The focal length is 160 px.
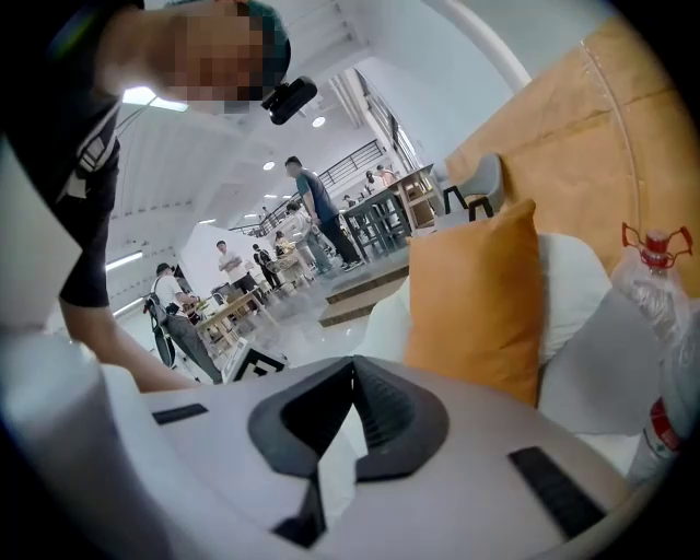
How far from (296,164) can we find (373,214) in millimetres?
1204

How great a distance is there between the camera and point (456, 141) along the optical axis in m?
1.04

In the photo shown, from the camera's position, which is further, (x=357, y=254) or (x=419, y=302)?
(x=357, y=254)

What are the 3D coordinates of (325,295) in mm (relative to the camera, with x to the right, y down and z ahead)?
(-335, 233, 2121)

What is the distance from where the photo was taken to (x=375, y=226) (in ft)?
7.34

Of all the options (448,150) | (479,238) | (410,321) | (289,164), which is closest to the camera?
(479,238)

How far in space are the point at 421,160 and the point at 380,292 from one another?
2301 mm

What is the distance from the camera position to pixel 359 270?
2.17m

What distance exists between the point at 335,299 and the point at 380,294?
61.3 cm

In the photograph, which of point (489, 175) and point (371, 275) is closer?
point (489, 175)

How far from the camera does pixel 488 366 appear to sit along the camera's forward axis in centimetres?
24.2

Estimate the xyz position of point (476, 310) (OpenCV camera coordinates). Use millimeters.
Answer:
(251, 65, 283)

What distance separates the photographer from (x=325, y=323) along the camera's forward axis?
1.74m

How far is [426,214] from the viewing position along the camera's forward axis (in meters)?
2.71

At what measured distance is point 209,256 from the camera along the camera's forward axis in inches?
148.81

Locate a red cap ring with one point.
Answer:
[656,258]

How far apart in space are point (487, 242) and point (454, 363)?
0.27m

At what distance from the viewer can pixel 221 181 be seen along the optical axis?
1994mm
